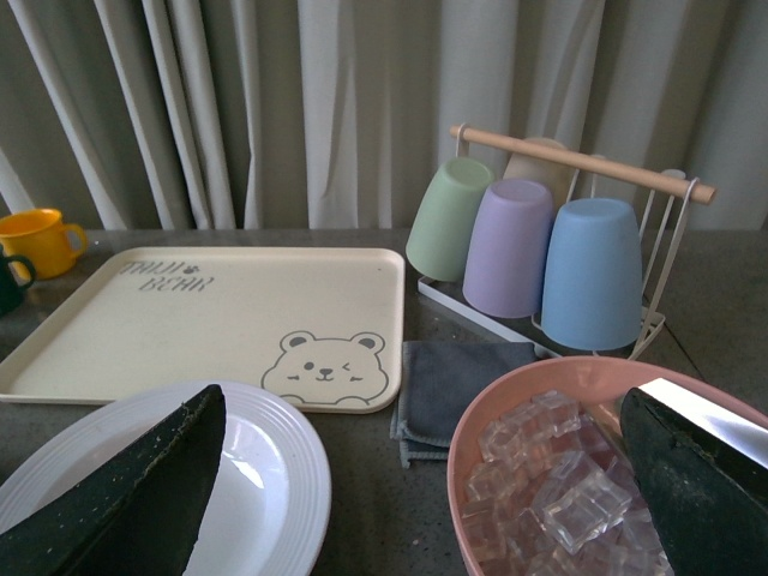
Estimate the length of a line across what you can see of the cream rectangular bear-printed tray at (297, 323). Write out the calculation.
Physical span ≈ 38.0 cm
Opposite edges: (43, 322), (401, 331)
Apparent span = √((401 − 43)² + (331 − 322)²) = 358 px
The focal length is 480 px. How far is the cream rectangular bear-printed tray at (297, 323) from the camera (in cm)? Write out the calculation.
Depth = focal length × physical span / apparent span = 480 × 38.0 / 358 = 50.9 cm
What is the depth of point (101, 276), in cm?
58.3
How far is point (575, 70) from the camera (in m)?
0.537
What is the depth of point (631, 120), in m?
0.579
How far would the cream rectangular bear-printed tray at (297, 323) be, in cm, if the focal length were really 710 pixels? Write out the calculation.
Depth = focal length × physical span / apparent span = 710 × 38.0 / 358 = 75.4 cm
